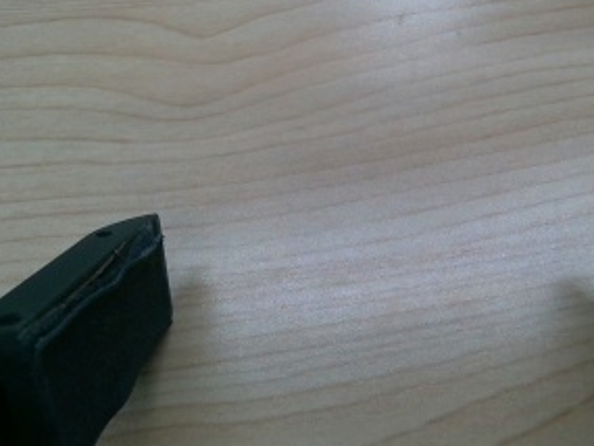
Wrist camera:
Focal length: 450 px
Distance of the spot at (201,415) from camera < 0.051 m? Return JSON.
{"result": false}

What's the z-distance of the spot at (563,274) from the camera, in m? No need to be exact. Return JSON.
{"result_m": 0.10}

The spot at (536,365) — depth, in m? No need to be exact. Return JSON.
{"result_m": 0.09}

Work out which of the spot at (388,126) and the spot at (284,432) is closer to the camera. Return JSON.
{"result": "spot at (284,432)"}

How far back from the lens is the spot at (238,242), in m? No need to be exact. Return JSON.
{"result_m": 0.11}

How far is it from the spot at (563,274) over to the spot at (536,365), in m? No need to be exact. Return JSON.
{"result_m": 0.02}

